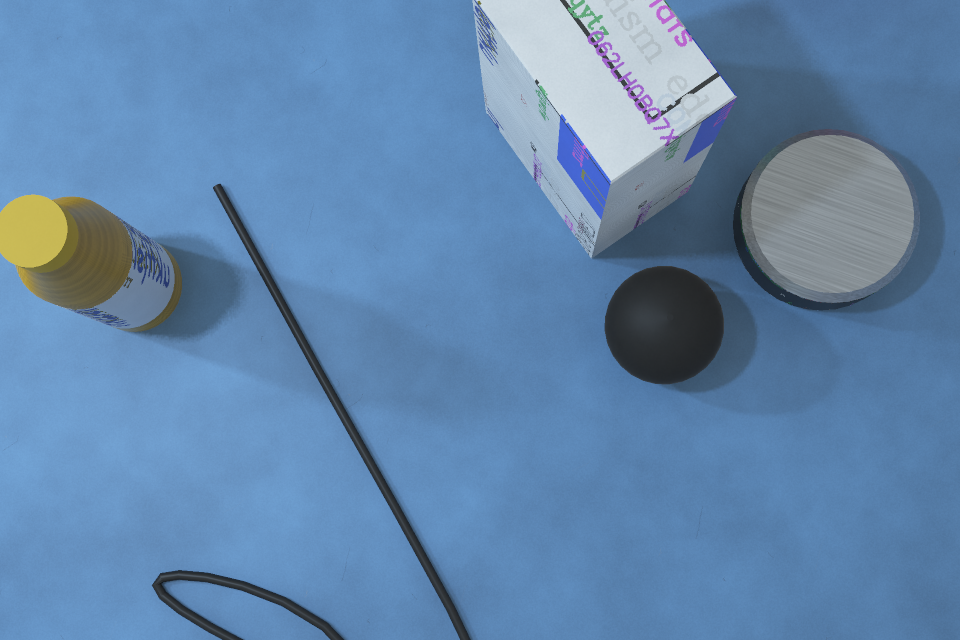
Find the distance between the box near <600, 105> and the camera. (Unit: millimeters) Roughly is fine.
506mm
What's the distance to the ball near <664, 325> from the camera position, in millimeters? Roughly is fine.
602mm
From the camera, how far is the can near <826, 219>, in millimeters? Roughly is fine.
627mm
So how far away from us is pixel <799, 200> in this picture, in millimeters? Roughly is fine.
628mm
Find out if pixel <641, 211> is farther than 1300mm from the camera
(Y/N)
N
